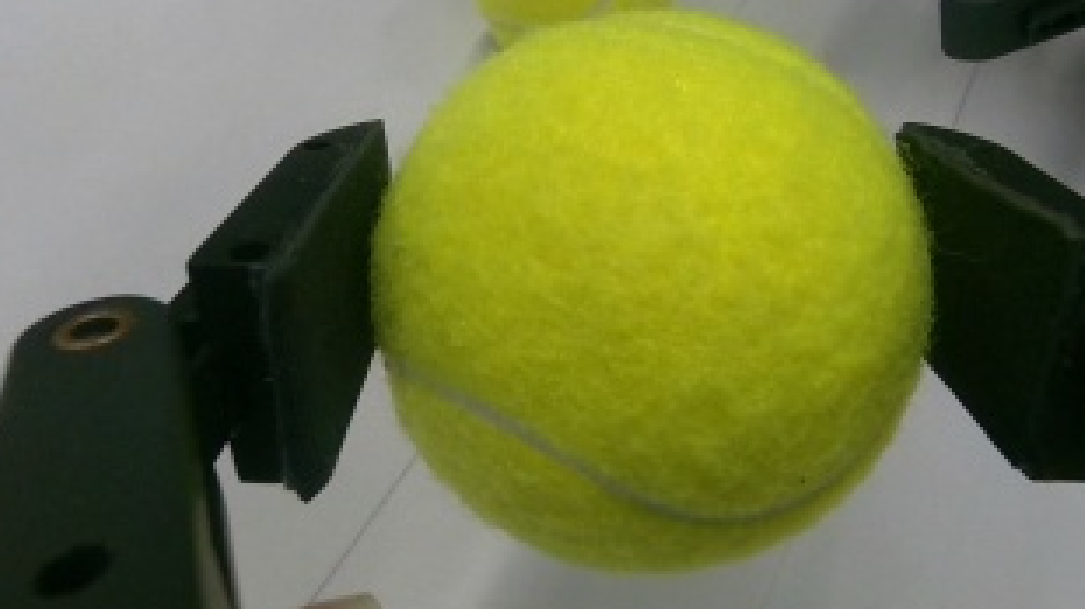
The tennis ball at [649, 267] measures 5.3 centimetres across.
In this image, the depth of the tennis ball at [649, 267] is roughly 5.9 centimetres.
